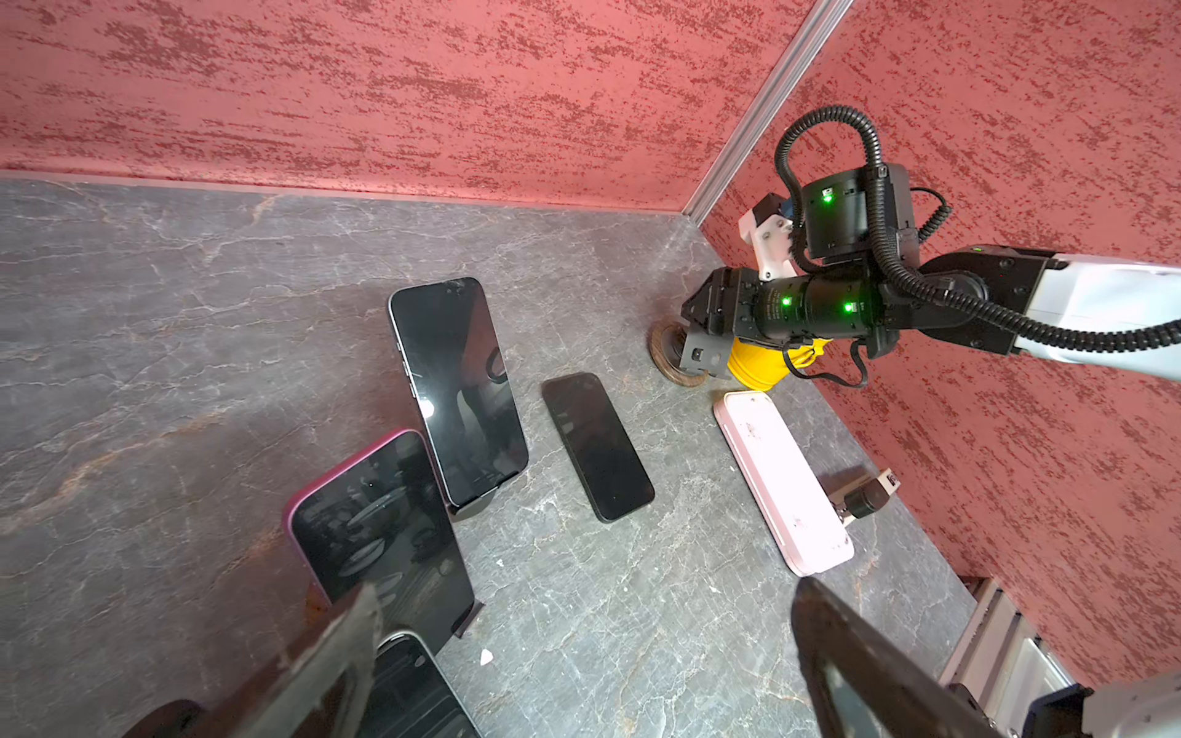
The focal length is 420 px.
From the camera's view, compared with the pink case located at column 801, row 518, is the pink-rimmed phone located at column 366, row 521 right or left?
Left.
For the dark phone located at column 600, row 449, the stationary target, which direction must the pink-rimmed phone located at column 366, row 521 be moved horizontally in the image?
Right.
If the gripper picked up the dark phone located at column 600, row 449, would it bring it closer to the camera or farther from the camera to place it at the pink-rimmed phone located at column 366, row 521?
Closer.
Seen from the camera, does the pink case located at column 801, row 518 have to move closer or farther to get over to the pink-rimmed phone located at column 366, row 521?
Closer.
